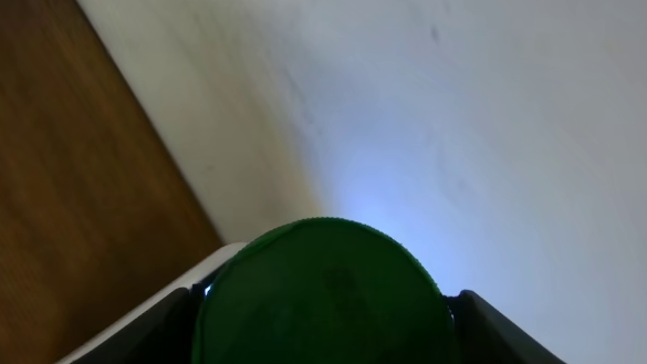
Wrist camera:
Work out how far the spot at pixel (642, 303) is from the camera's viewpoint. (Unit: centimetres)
Seen from the camera, the spot at pixel (642, 303) lies at a depth of 14.8 centimetres.
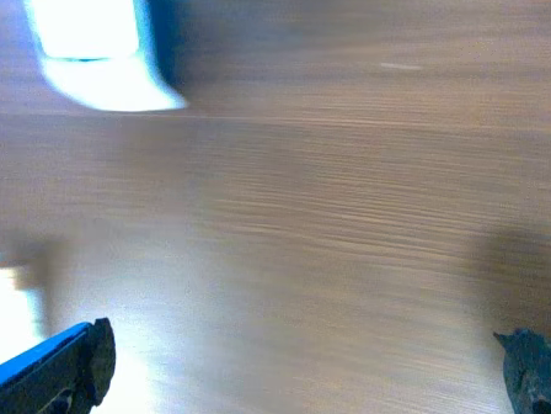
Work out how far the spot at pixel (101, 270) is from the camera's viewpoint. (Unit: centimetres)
Seen from the camera, the spot at pixel (101, 270) lies at a depth of 41.7 centimetres.
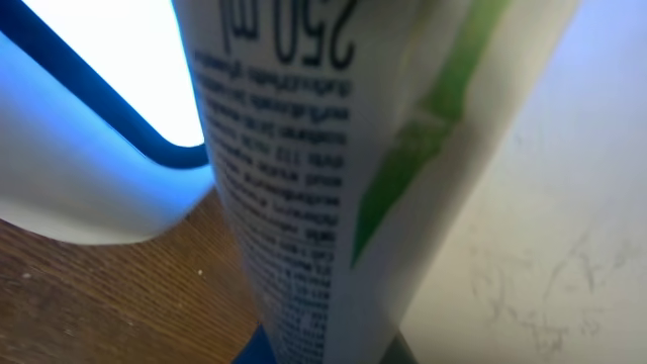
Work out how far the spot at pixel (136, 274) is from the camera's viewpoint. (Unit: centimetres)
Seen from the camera, the spot at pixel (136, 274) lies at a depth of 14.3 centimetres.
